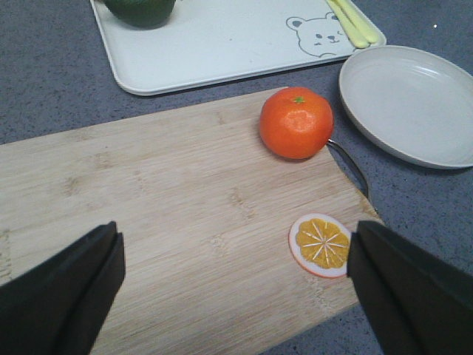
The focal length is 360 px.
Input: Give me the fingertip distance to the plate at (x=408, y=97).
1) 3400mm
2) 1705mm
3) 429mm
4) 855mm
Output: 3)
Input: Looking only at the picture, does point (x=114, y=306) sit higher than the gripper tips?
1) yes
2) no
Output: 2)
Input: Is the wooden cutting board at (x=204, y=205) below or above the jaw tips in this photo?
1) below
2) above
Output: 2)
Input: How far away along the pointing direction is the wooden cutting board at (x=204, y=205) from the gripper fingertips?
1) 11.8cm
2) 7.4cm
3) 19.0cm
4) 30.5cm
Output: 3)
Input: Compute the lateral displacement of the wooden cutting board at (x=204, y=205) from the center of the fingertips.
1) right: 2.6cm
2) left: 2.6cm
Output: 2)
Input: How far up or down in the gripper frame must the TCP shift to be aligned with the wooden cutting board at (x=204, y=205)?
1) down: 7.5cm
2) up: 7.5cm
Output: 1)
